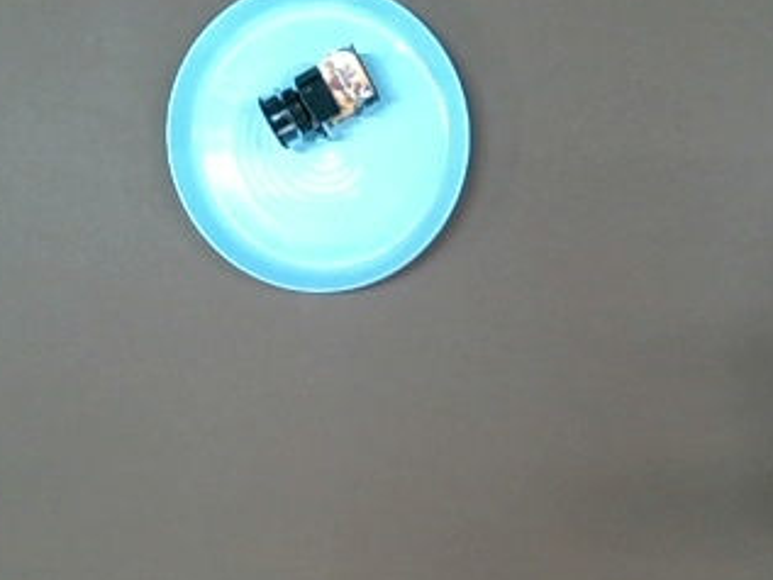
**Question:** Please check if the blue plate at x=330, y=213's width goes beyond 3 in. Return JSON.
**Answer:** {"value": true}

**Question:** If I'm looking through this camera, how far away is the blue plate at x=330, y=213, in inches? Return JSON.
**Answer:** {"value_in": 23.3}

